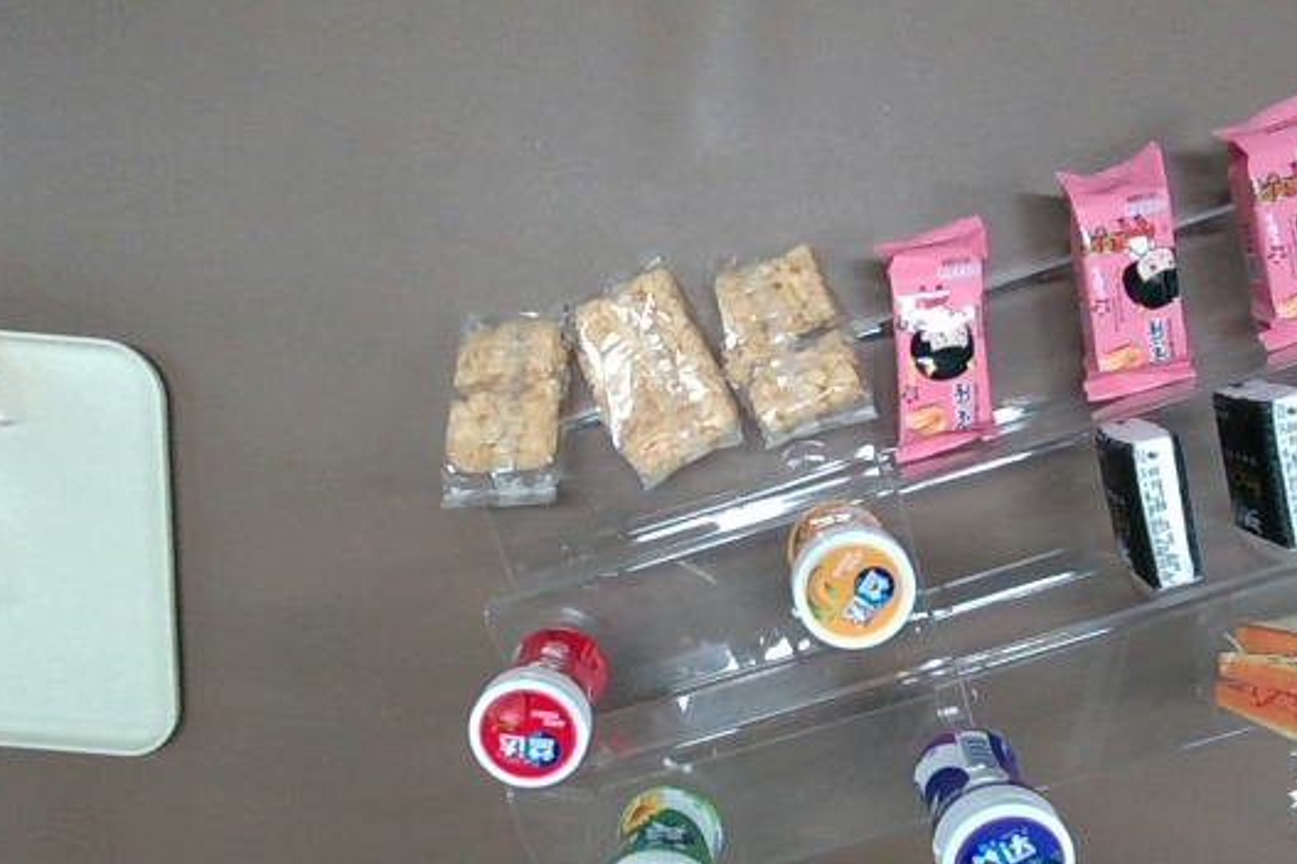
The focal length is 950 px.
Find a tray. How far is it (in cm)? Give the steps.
Location: (65, 641)
Edge pixels: (63, 338), (63, 749)
Span in the image = 749 - 338 = 411 px
True span ≈ 26.6 cm
Depth = focal length * true span / span in the image = 950 * 26.6 / 411 = 61.5 cm
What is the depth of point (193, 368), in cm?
56.9
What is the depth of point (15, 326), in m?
0.564
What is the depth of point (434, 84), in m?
0.535
